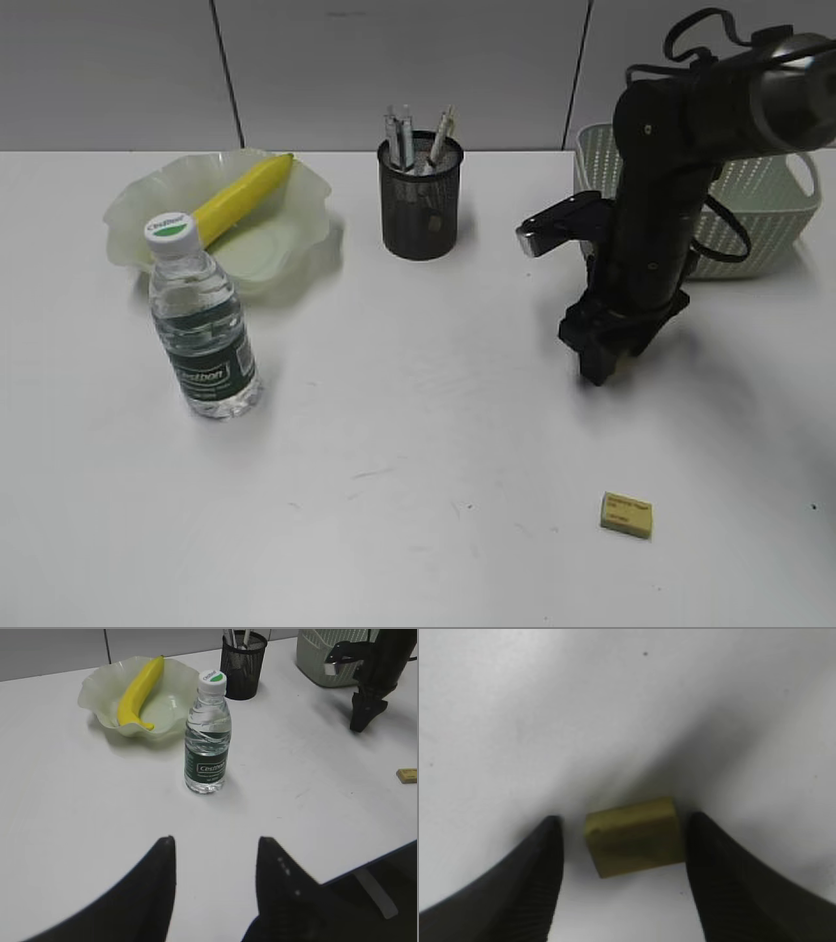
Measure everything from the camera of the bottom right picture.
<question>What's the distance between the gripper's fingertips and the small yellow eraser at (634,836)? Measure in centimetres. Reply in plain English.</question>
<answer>The Euclidean distance from the gripper fingertips to the small yellow eraser at (634,836) is 1.5 cm.</answer>
